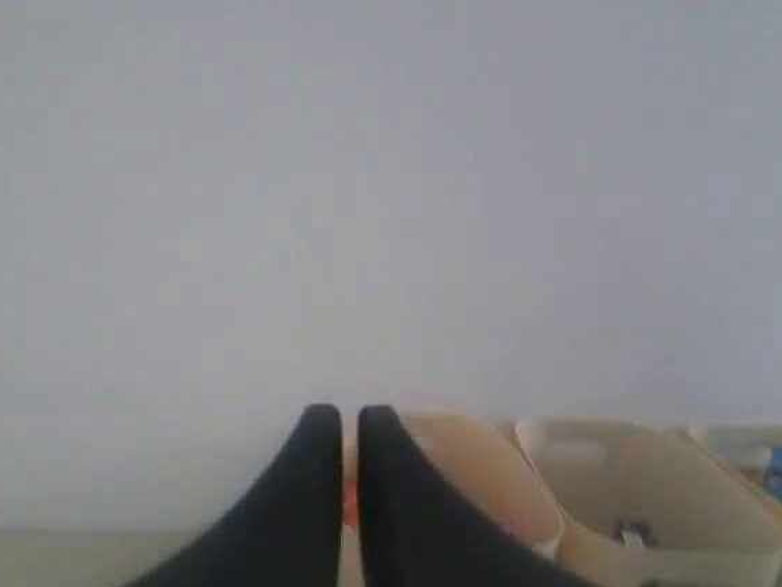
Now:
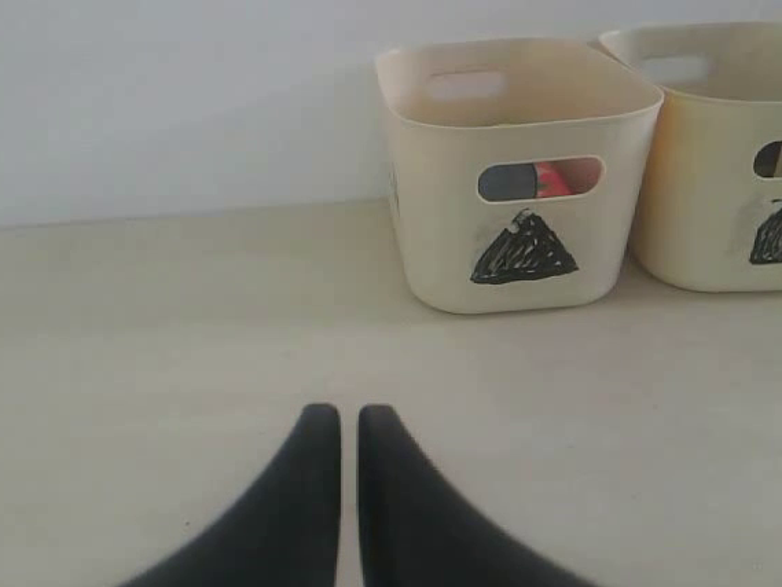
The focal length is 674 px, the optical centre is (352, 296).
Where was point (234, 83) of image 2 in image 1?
[201, 428]
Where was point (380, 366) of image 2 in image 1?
out of view
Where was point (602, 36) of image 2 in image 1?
[519, 426]
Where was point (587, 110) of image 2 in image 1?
[508, 501]
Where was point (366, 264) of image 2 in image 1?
out of view
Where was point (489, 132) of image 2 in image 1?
hidden
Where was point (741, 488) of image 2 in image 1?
out of view
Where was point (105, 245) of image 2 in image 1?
[45, 572]
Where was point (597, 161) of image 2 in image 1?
hidden
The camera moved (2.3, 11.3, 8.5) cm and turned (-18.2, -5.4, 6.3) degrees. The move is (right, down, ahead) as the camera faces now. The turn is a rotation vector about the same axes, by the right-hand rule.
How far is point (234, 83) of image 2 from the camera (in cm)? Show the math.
In image 1: (201, 428)
Lens distortion: small
With the camera's turn undone = (201, 428) rotated by (18.2, 5.4, -6.3) degrees = (272, 224)
Parallax in y = 224 − 83 = 141 px
Pixels from centre = 224 − 296 = -72 px
Depth = (focal length × move down − pixels from centre × move ahead) / parallax = (674 × 11.3 − (-72) × 8.5) / 141 = (7616.2 − (-612)) / 141 = 8228.2 / 141 = 58.4 cm
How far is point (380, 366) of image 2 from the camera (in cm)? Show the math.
In image 1: out of view, so can't triangulate
Estimated depth ≈ 42.8 cm
